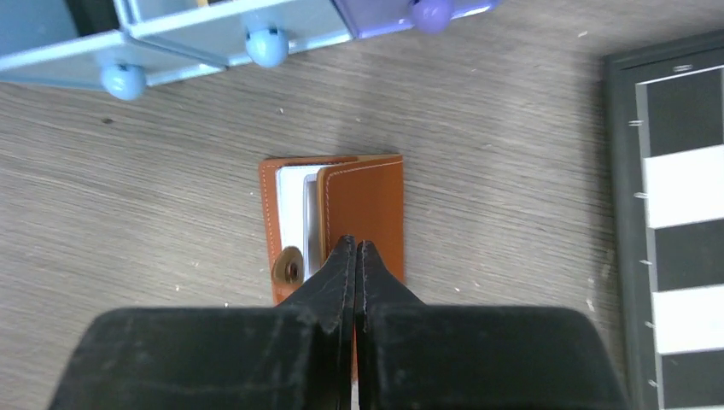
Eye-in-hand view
Operator: Need depth of the spot at pixel 462,111 from the camera. Report lengths in centimeters. Reply in plain English.
Robot: The spot at pixel 462,111 is at a depth of 20.1 cm.
Operator: Looking at this photo, is the bench located at 154,213 or the spot at pixel 648,27 farther from where the picture was taken? Reply in plain English.
Robot: Between the bench located at 154,213 and the spot at pixel 648,27, the object deeper in the scene is the bench located at 154,213.
Operator: What depth does the camera see the spot at pixel 32,324 at in centimeters? Reply in plain English.
Robot: The distance between the lens and the spot at pixel 32,324 is 26.2 cm.
Operator: Distance of the card holder located at 365,201 from the lens in centimeters? Reply in plain English.
Robot: Looking through the camera, the card holder located at 365,201 is about 16.8 cm away.
Operator: I'd like to know which is nearer the camera: the spot at pixel 191,146 or the spot at pixel 287,32. Reply in plain English.
Robot: Of the spot at pixel 191,146 and the spot at pixel 287,32, the camera is closer to the spot at pixel 287,32.
Operator: Estimate the camera's range to the spot at pixel 488,174. Report lengths in centimeters. Reply in plain English.
Robot: Looking through the camera, the spot at pixel 488,174 is about 20.6 cm away.
Operator: distance from the card holder located at 365,201 to the bench located at 154,213 in centimeters? Reply in plain English.
Robot: Taking depth into account, the card holder located at 365,201 and the bench located at 154,213 are 15.0 cm apart.
Operator: How far into the scene is the spot at pixel 33,89, counting from the camera in centimeters? Reply in plain English.
Robot: From where the picture was taken, the spot at pixel 33,89 is about 22.5 cm away.
